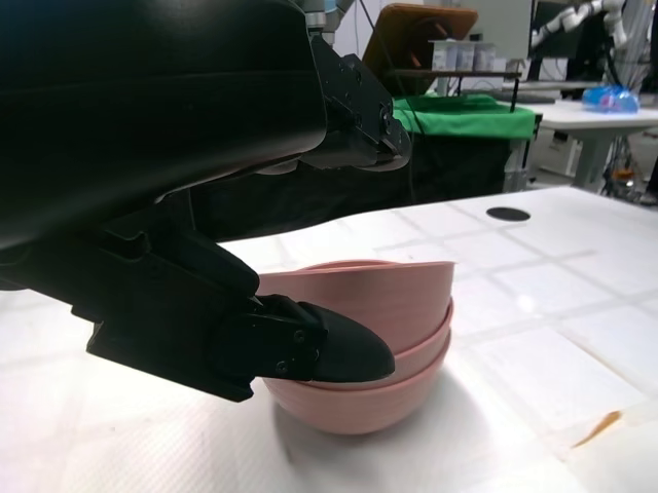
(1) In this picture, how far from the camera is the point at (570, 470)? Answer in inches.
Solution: 8.5
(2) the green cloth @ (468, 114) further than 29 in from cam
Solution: yep
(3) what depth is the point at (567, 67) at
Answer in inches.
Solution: 103.2
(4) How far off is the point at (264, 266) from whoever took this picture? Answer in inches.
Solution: 17.5
